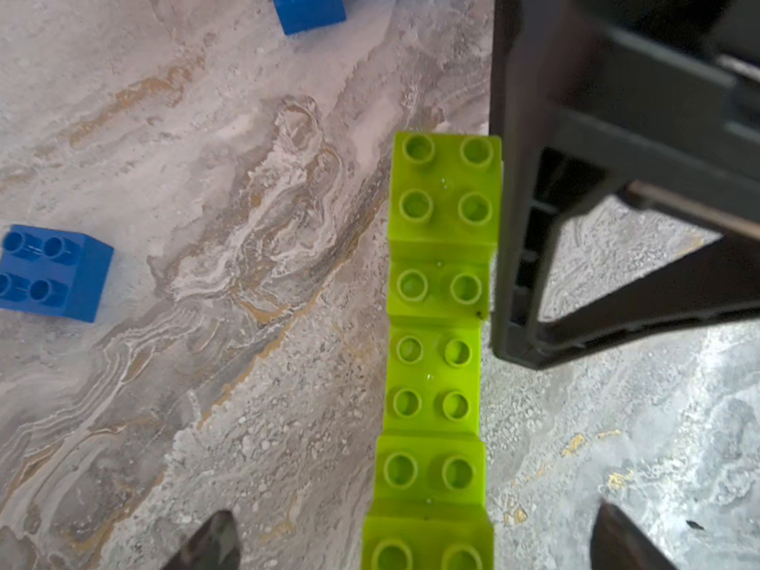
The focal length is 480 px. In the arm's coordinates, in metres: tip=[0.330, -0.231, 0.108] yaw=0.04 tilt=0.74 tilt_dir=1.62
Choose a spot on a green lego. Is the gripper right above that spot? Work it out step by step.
Green lego: at (437, 392)
Going straight down, the gripper lands at: (418, 503)
Gap right in the image ≈ 0.006 m
Gap up in the image ≈ 0.025 m
Image right, in the arm's axes = (cos(yaw), sin(yaw)) = (cos(0.04), sin(0.04)) = (0.999, 0.040)
Image up, in the arm's axes = (-sin(yaw), cos(yaw)) = (-0.040, 0.999)
Move = gap right × image right + gap up × image up = 0.006 × (0.999, 0.040) + 0.025 × (-0.040, 0.999) = (0.005, 0.025) m
New position = tip + move = (0.330, -0.231) + (0.005, 0.025) = (0.335, -0.206) m
Distance to move = √(0.005² + 0.025²) = 0.025 m
Lined up (within 0.02 m)? 0.025 ≥ 0.02, so no
